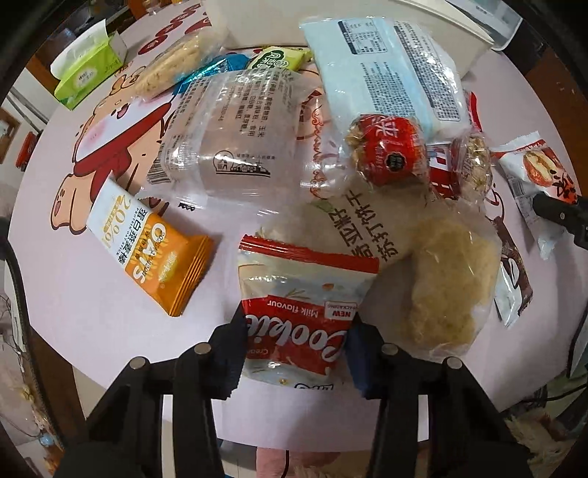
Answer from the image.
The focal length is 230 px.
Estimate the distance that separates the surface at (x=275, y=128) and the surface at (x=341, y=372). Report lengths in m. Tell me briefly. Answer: Roughly 0.126 m in a straight line.
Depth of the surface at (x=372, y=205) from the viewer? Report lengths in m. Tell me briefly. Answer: Depth: 0.106 m.
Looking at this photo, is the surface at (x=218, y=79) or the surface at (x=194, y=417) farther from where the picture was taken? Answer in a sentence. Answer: That would be the surface at (x=218, y=79).
